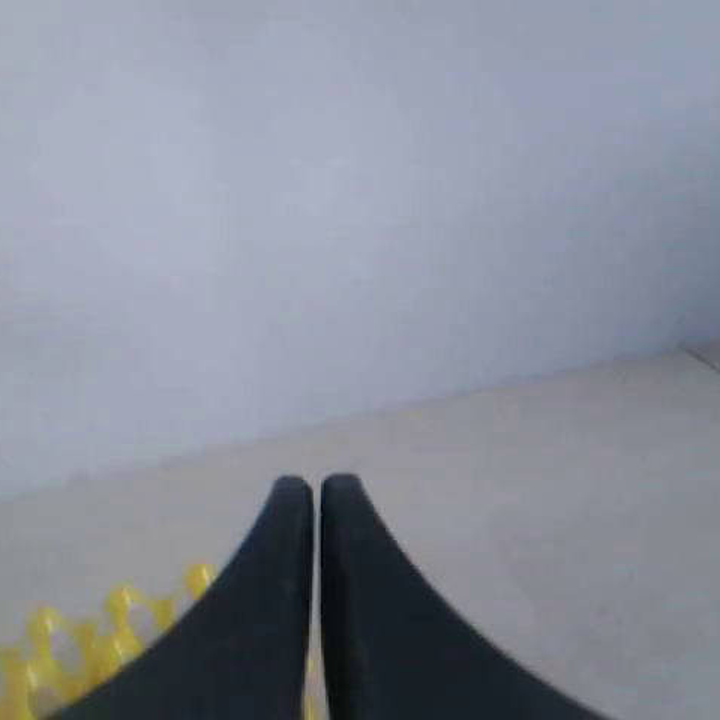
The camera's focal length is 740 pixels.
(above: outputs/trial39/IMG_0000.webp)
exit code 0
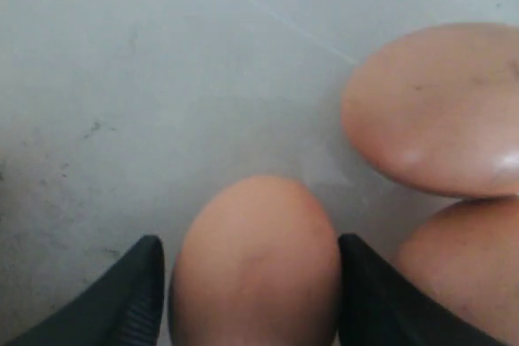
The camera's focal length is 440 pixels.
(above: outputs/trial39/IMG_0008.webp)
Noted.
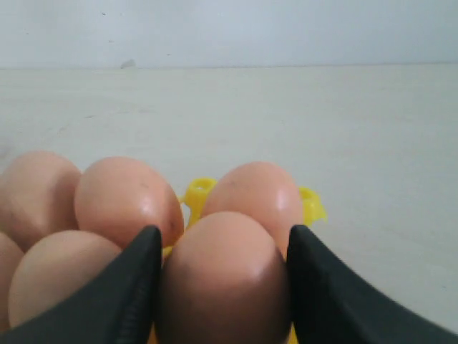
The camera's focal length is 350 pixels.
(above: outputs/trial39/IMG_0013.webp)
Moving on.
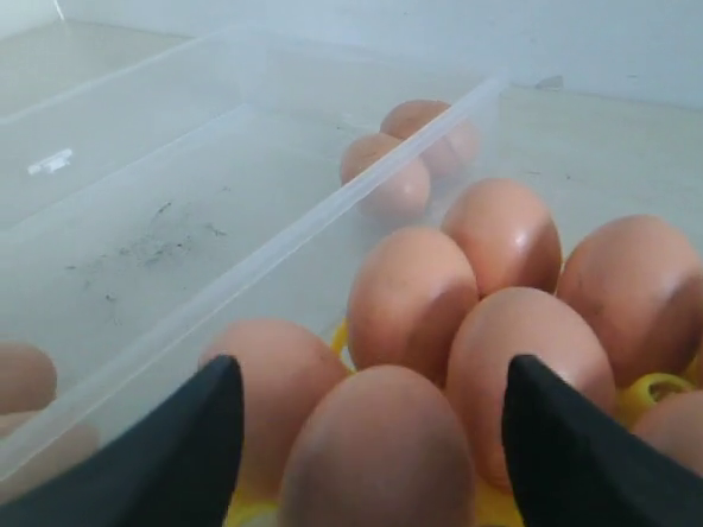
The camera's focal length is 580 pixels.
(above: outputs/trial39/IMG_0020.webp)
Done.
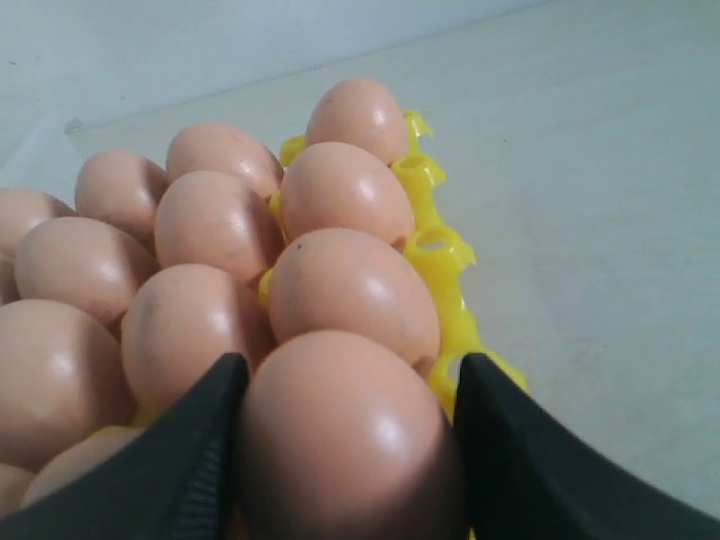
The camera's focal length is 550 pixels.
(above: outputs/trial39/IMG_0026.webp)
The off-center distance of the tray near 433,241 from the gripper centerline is 2.3 cm right.
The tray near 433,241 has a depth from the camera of 15.9 cm.
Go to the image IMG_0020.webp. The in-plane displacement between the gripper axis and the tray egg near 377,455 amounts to 0.0 cm right and 0.5 cm down.
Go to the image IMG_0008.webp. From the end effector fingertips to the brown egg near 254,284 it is 2.5 cm.
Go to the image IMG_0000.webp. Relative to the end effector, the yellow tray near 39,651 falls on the left.
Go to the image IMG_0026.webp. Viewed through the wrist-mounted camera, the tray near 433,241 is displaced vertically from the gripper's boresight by 1.8 cm up.
